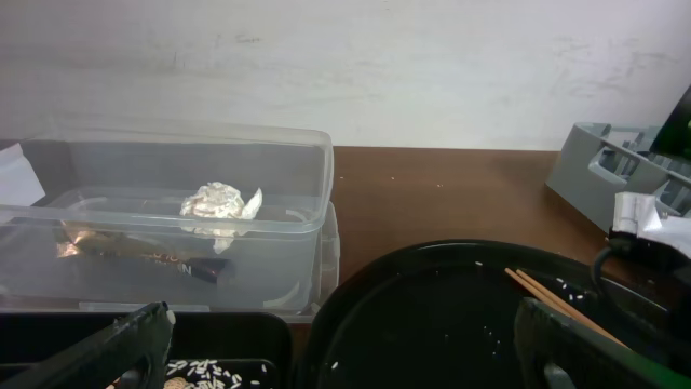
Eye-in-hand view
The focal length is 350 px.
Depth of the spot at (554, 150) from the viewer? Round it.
28in

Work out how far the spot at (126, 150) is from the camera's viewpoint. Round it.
16in

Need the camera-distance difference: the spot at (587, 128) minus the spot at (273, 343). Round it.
11in

